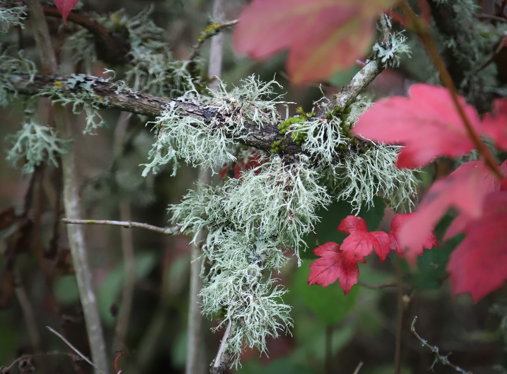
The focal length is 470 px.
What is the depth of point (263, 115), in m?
0.27
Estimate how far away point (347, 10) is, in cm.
17.4
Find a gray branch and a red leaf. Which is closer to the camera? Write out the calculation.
Gray branch: at (188, 108), depth ≈ 26.4 cm
Red leaf: at (419, 124), depth ≈ 18.7 cm
Depths: 18.7 < 26.4
Answer: red leaf
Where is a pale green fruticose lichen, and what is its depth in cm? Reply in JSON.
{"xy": [251, 243], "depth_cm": 26.4}
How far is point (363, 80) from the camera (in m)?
0.27
